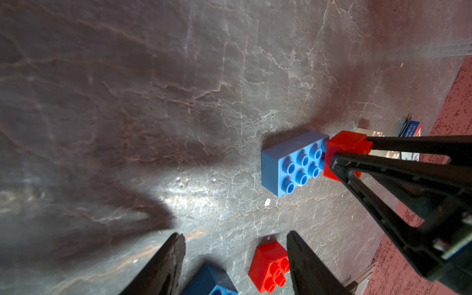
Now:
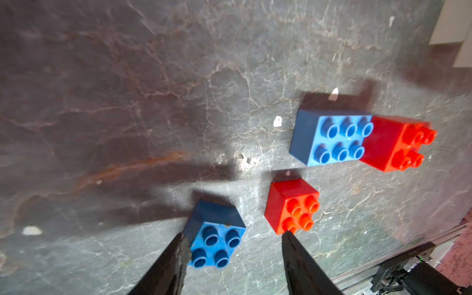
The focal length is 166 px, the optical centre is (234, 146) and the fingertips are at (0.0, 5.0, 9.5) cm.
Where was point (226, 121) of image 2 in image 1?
[236, 205]
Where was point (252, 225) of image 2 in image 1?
[238, 284]
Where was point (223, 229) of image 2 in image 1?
[225, 292]
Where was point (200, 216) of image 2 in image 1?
[210, 281]
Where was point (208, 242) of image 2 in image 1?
out of view
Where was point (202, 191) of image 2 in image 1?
[209, 259]
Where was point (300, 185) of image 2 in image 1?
[276, 246]
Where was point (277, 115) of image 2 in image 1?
[268, 198]
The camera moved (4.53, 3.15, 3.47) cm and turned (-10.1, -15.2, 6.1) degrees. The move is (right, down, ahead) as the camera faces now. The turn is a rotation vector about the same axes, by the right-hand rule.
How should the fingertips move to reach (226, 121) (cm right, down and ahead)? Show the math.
Match in image 1: (236, 205)
Lens distortion: small
Corrected for the turn = (236, 205) rotated by (10.1, 15.2, -6.1) degrees = (285, 172)
Shift in x = 285 − 226 = 59 px
Pixels from centre = 285 − 234 = 51 px
Depth = (focal length × move right − pixels from centre × move ahead) / shift = (166 × 4.53 − 51 × 3.47) / 59 = (751.98 − 176.97) / 59 = 575.01 / 59 = 9.7 cm
Right of the camera = (x − centre x) × depth / focal length = (226 − 234) × 9.7 / 166 = -0.5 cm
Down from the camera = (y − centre y) × depth / focal length = (121 − 146) × 9.7 / 166 = -1.5 cm
Offset = (right, down, depth) − fingertips = (-0.5, -1.5, 9.7) − (0.0, 5.0, 9.5) = (-0.5, -6.5, 0.2) cm
Between the fingers? no
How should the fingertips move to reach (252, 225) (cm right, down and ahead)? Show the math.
Match in image 1: (238, 284)
Lens distortion: small
Corrected for the turn = (238, 284) rotated by (10.1, 15.2, -6.1) degrees = (293, 242)
Shift in x = 293 − 252 = 41 px
Pixels from centre = 293 − 234 = 59 px
Depth = (focal length × move right − pixels from centre × move ahead) / shift = (166 × 4.53 − 59 × 3.47) / 41 = (751.98 − 204.73) / 41 = 547.25 / 41 = 13.3 cm
Right of the camera ≈ 1.5 cm
Down from the camera ≈ 5.9 cm
Offset = (right, down, depth) − fingertips = (1.5, 5.9, 13.3) − (0.0, 5.0, 9.5) = (1.5, 0.9, 3.8) cm
Between the fingers? no
